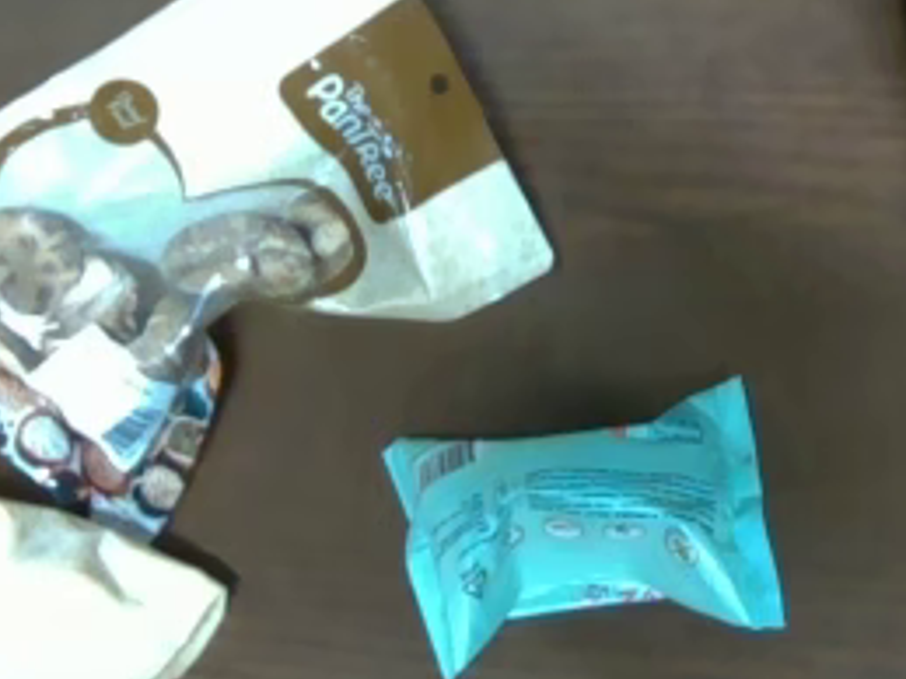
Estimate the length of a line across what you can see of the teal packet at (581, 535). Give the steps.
True size ≈ 11.0 cm
Endpoints: (412, 567), (760, 503)
Size in pixels = √((760 - 412)² + (567 - 503)²) = 354 px
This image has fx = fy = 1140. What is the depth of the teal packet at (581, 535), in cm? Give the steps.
Distance = focal length × true size / size in pixels = 1140 × 11.0 / 354 = 35.4 cm
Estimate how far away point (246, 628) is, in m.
0.39
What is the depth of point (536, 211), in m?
0.45
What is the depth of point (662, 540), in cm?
34.1
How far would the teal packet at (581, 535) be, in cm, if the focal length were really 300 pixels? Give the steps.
Distance = focal length × true size / size in pixels = 300 × 11.0 / 354 = 9.3 cm
